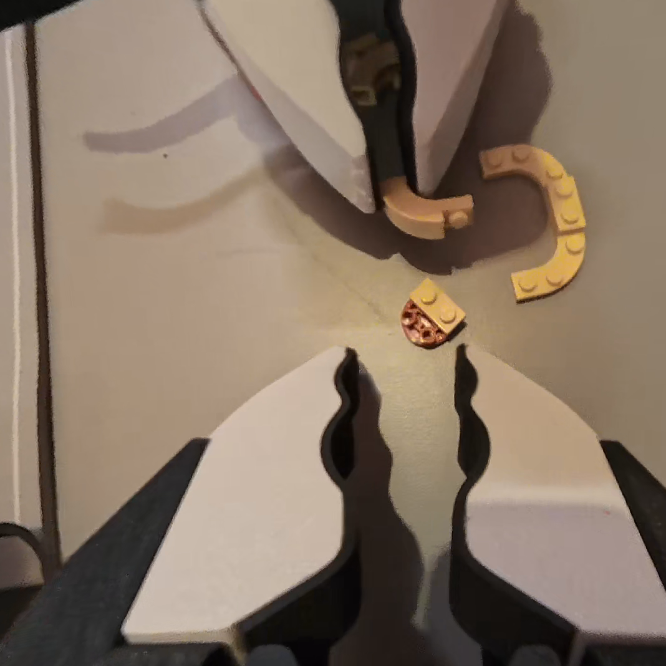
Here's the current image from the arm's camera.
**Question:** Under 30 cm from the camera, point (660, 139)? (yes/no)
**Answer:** yes

